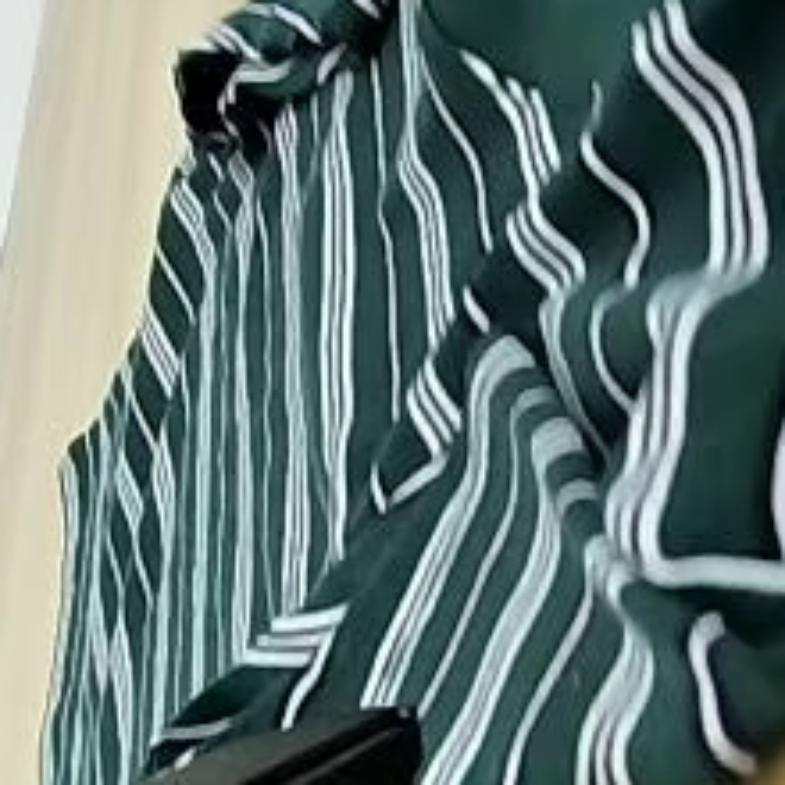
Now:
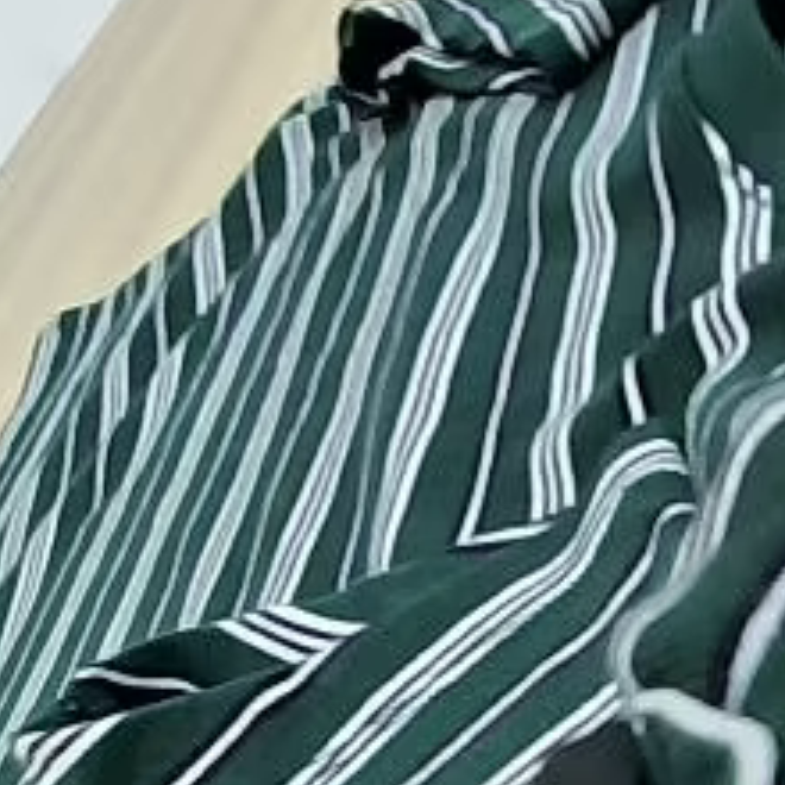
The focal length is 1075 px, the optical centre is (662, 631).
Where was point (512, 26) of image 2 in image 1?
[312, 10]
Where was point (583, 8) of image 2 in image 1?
out of view
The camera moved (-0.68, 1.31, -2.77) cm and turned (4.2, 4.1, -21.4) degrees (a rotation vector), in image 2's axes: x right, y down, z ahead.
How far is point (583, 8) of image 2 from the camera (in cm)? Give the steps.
In image 1: out of view, so can't triangulate
Depth: about 28.3 cm
